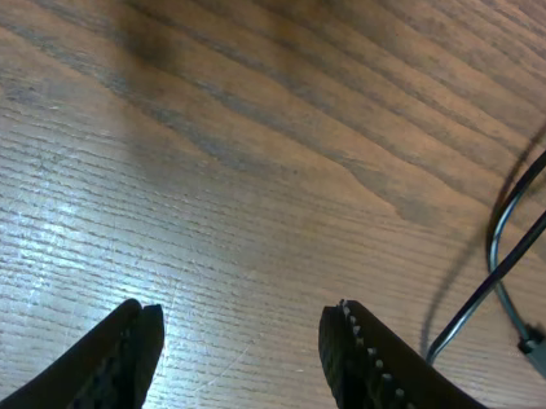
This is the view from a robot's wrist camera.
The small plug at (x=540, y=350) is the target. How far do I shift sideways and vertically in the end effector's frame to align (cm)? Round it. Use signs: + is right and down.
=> 16, 11
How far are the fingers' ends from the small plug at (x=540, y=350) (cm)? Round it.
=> 22
